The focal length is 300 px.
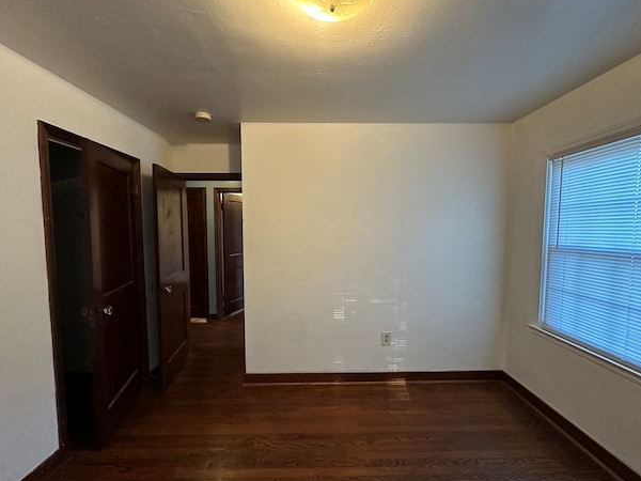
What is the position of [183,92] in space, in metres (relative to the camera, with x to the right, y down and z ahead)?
(-0.89, -0.96, 1.99)

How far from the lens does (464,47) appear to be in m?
1.48

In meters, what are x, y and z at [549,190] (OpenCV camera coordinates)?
(1.70, -0.37, 2.24)

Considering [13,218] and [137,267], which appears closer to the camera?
[13,218]

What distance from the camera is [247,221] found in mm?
2642

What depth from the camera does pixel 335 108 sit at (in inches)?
89.9

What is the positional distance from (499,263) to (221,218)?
143 inches

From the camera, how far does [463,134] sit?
2.65m

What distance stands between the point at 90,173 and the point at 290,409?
2146 mm

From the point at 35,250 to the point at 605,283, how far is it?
3274 millimetres

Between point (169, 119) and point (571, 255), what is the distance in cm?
318

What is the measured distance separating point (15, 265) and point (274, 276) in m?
1.62

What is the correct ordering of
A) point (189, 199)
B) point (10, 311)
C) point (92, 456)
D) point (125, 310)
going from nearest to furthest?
1. point (10, 311)
2. point (92, 456)
3. point (125, 310)
4. point (189, 199)

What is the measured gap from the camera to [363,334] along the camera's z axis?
2746 millimetres

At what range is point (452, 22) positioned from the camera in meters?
1.30

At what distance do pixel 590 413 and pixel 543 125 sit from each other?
2.00 meters

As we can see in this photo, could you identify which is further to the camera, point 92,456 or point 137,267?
point 137,267

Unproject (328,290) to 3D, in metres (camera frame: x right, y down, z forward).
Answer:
(0.07, 0.45, 2.72)

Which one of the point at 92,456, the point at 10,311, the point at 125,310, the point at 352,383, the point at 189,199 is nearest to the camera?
the point at 10,311

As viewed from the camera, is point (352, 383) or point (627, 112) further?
point (352, 383)

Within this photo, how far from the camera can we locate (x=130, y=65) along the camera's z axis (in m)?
1.65

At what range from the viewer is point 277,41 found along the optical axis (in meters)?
1.45

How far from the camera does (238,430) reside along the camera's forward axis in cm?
212
